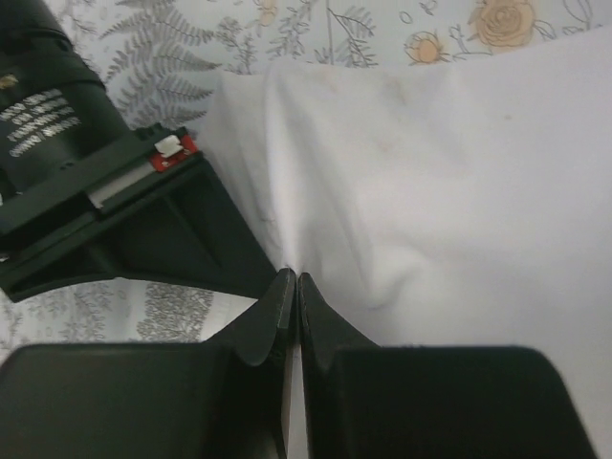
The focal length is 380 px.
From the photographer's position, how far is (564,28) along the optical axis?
6.99 inches

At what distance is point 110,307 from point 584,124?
29.1 cm

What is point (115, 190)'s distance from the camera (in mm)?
154

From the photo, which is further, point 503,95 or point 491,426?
point 503,95

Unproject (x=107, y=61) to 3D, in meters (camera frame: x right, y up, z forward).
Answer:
(-0.140, 0.126, 0.273)

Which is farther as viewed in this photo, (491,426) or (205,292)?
(205,292)

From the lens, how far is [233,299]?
0.223 m

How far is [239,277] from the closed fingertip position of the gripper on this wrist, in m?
0.048

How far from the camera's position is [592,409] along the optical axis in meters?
0.161

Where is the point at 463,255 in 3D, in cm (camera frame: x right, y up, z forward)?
(8.4, -1.2, 19.0)

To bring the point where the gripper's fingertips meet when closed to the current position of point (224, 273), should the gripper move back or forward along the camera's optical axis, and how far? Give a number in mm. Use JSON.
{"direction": "forward", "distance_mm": 36}

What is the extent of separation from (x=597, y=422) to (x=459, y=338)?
0.204 feet

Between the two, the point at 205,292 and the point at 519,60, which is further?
the point at 205,292

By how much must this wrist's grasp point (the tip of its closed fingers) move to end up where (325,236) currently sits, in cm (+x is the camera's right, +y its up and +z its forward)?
(1.7, 1.6, 6.1)

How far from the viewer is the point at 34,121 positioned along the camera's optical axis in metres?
0.149

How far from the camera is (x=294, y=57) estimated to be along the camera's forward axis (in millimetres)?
223

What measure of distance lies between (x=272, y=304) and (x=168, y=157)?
89 mm

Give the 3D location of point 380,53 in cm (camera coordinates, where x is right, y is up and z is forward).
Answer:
(4.5, 9.9, 20.6)

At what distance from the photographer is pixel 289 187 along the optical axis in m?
0.210

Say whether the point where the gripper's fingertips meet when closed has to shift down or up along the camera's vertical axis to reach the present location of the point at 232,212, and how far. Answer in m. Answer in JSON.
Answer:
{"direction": "up", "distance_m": 0.028}

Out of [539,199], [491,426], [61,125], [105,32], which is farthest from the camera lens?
[105,32]

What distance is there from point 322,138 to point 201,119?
3.34 inches

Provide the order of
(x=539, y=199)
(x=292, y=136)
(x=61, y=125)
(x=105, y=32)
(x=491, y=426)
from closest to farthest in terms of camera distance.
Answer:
(x=491, y=426) → (x=61, y=125) → (x=539, y=199) → (x=292, y=136) → (x=105, y=32)

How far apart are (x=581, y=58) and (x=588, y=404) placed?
0.516 feet

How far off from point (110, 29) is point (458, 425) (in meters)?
0.333

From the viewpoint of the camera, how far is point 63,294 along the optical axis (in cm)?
26.9

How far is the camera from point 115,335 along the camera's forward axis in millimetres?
251
